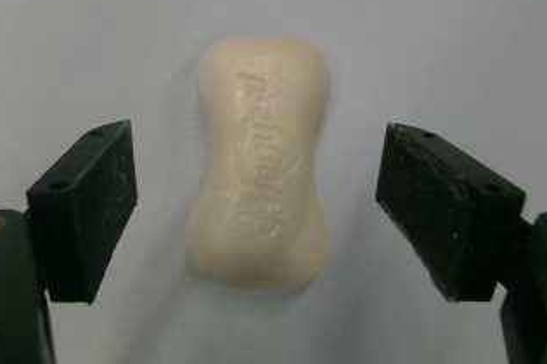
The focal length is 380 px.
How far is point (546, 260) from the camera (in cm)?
6.3
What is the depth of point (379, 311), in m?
0.15
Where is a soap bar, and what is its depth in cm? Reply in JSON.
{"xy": [257, 236], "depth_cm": 12.5}
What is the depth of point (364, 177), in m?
0.16
